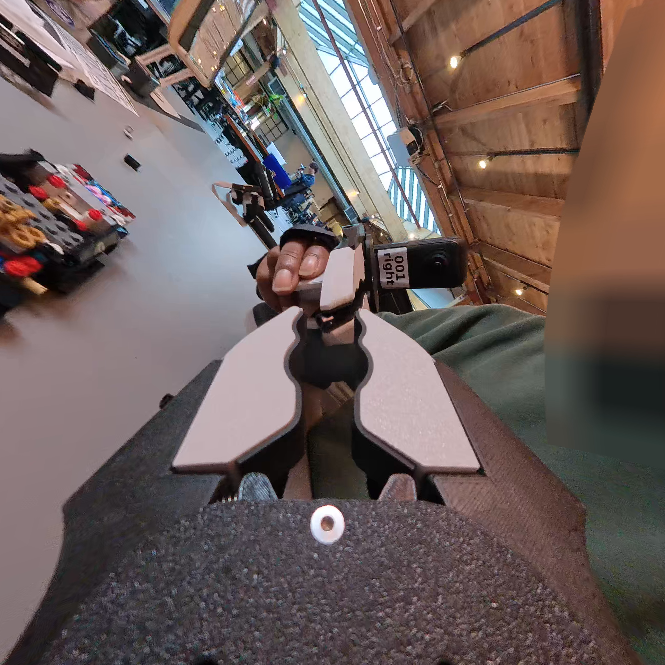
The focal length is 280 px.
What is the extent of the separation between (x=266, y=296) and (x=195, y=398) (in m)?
0.17

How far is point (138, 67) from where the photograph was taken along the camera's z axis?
2.293 ft

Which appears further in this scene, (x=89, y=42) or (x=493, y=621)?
(x=89, y=42)

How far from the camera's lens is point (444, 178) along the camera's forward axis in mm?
4887

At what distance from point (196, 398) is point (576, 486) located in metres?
0.26

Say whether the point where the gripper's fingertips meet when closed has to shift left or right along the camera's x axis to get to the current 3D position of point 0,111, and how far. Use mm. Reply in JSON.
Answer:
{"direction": "left", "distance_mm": 243}

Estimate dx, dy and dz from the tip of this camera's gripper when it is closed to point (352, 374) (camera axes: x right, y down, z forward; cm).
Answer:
(3.4, 7.8, 31.7)

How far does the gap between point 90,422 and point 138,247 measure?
17.9 cm

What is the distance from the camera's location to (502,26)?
9.041ft

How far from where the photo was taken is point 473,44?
3.14 meters

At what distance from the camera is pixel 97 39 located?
0.53 m

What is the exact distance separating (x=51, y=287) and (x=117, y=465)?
16.0cm

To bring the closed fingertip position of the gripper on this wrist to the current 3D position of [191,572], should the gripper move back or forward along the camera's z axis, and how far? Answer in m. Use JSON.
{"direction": "back", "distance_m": 0.100}

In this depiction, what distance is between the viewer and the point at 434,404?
7.8 cm

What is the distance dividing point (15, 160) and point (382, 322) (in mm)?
223

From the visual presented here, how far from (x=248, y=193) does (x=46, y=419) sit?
96.1 centimetres

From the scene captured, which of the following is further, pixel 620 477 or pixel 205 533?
pixel 620 477

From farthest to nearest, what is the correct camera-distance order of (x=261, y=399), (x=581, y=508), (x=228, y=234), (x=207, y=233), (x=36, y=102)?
1. (x=228, y=234)
2. (x=207, y=233)
3. (x=36, y=102)
4. (x=581, y=508)
5. (x=261, y=399)

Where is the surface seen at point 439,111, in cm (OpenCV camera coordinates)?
(161.4, -332.5, 420.1)

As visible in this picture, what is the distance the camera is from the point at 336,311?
0.16 meters

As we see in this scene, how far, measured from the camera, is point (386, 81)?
13.808 ft

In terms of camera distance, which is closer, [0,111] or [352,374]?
[0,111]

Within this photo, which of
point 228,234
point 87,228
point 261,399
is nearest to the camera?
point 261,399

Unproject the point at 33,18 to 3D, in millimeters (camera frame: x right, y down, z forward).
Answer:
(-307, -322, 286)

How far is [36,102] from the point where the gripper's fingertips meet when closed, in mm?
345

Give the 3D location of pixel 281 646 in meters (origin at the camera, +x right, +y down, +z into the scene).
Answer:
(-0.007, 0.042, 0.037)

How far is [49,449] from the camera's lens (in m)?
0.12
